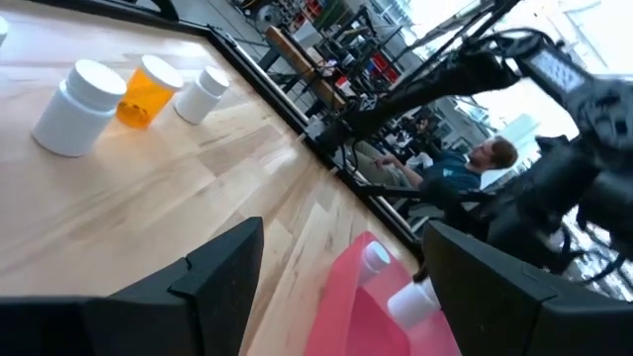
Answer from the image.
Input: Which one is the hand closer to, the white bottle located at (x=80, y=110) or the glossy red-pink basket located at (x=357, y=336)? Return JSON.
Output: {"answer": "white bottle"}
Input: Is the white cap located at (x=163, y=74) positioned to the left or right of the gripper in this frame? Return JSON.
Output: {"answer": "left"}
